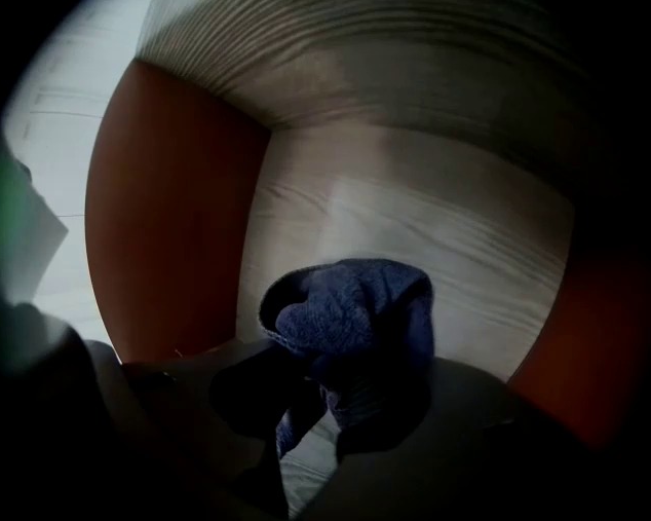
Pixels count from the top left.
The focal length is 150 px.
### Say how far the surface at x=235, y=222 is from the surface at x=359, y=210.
about 106 millimetres

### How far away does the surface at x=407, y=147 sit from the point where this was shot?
about 78 millimetres

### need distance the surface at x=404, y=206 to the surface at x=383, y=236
about 23 millimetres

